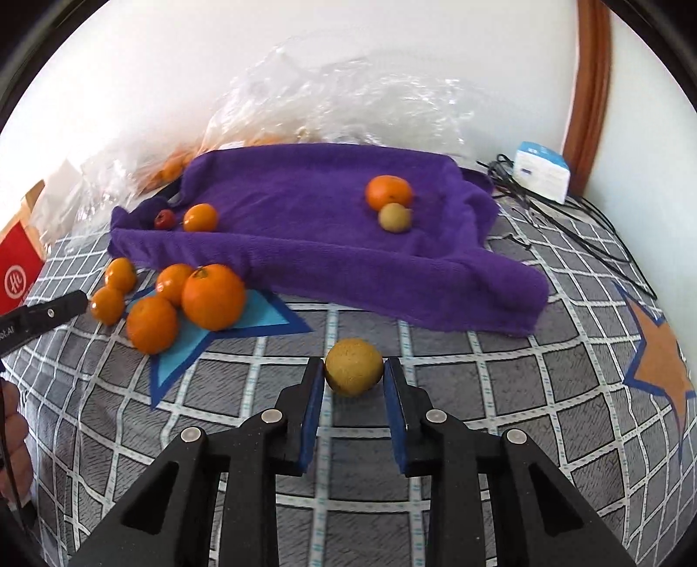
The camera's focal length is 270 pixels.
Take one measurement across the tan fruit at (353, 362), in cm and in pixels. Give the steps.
True size ≈ 2.6 cm
Opposite edges: (352, 338), (355, 396)
Apparent size = √((355 − 352)² + (396 − 338)²) = 58 px
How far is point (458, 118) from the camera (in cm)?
31.0
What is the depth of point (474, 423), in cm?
11.5
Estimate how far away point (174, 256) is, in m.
0.177
